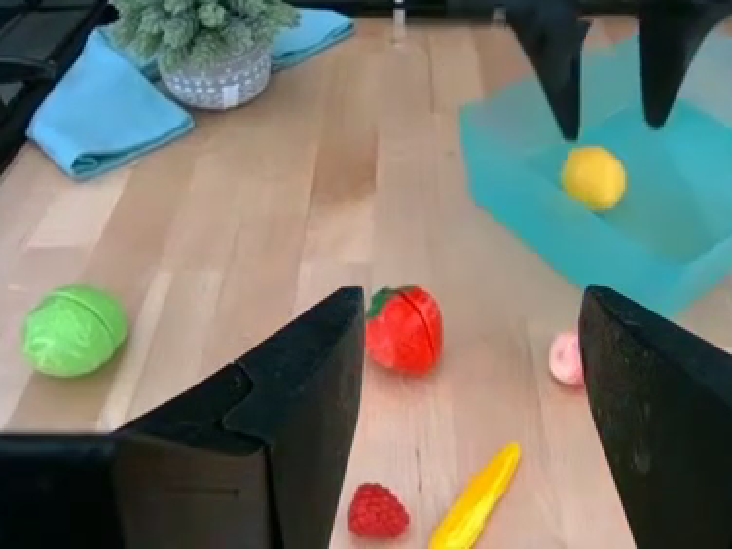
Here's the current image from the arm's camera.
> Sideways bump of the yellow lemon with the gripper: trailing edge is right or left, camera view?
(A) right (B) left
B
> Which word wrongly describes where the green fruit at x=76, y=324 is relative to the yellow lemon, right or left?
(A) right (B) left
A
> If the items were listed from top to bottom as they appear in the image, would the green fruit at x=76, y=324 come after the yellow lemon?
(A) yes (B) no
A
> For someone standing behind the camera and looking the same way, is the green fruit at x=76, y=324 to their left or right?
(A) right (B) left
B
